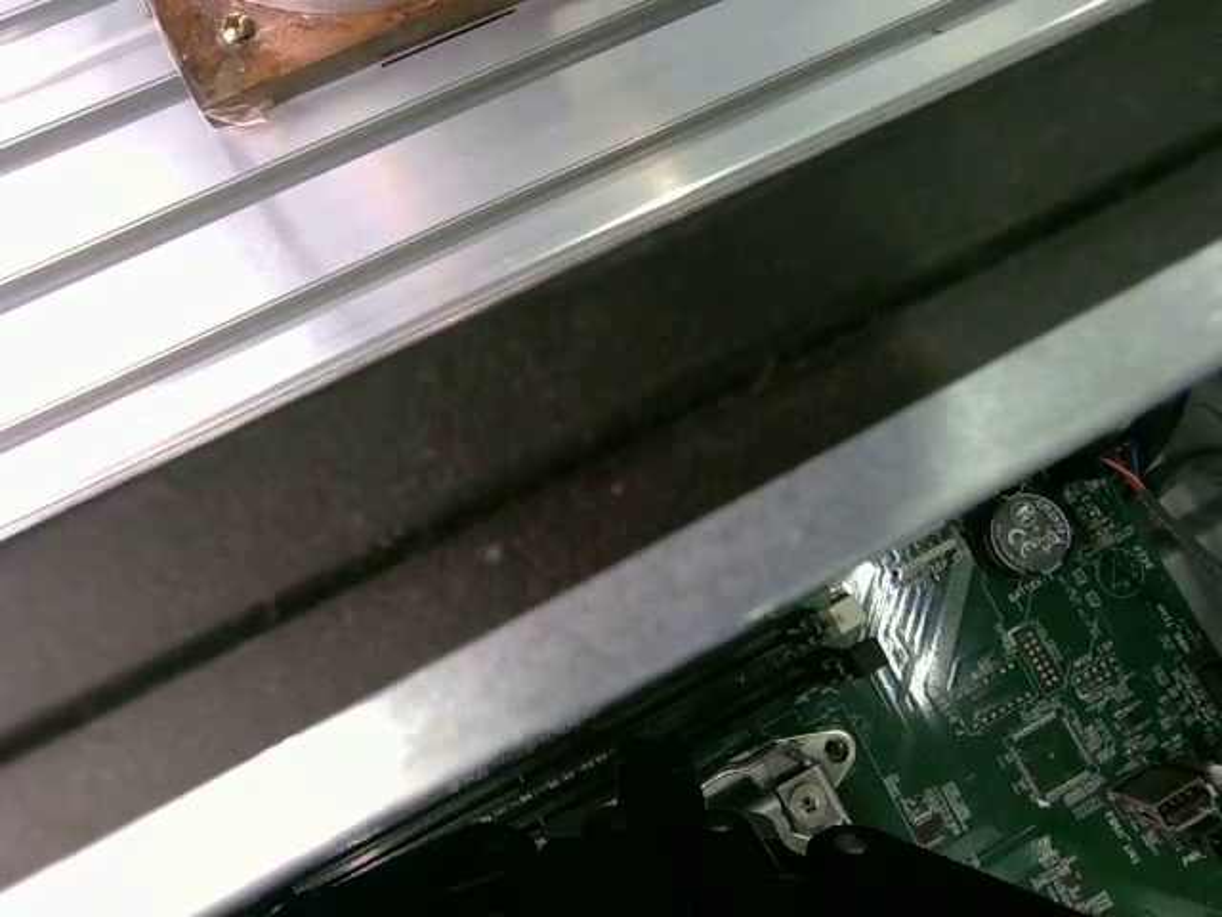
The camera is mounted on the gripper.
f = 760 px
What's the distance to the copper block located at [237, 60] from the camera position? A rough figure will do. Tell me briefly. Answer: 21 centimetres or so.
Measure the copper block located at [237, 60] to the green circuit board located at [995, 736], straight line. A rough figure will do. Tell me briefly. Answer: Roughly 27 centimetres in a straight line.
